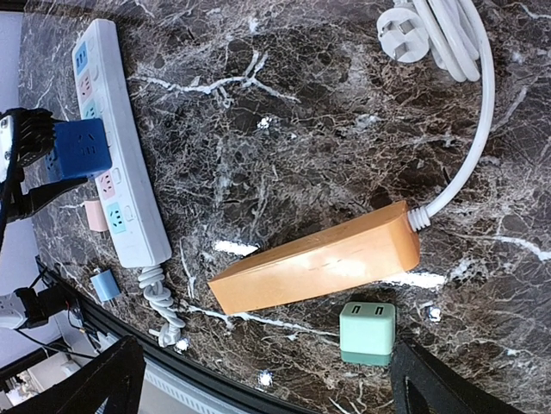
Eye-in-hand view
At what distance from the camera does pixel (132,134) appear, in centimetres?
Pixel (132,134) sits about 28.6 cm away.
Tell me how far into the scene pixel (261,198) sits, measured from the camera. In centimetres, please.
Pixel (261,198) sits about 24.2 cm away.
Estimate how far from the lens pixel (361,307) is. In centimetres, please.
Depth: 20.9 cm.
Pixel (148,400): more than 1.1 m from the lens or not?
nope
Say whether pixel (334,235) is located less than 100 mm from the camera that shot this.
nope
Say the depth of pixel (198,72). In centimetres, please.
Somewhere near 24.4 cm.
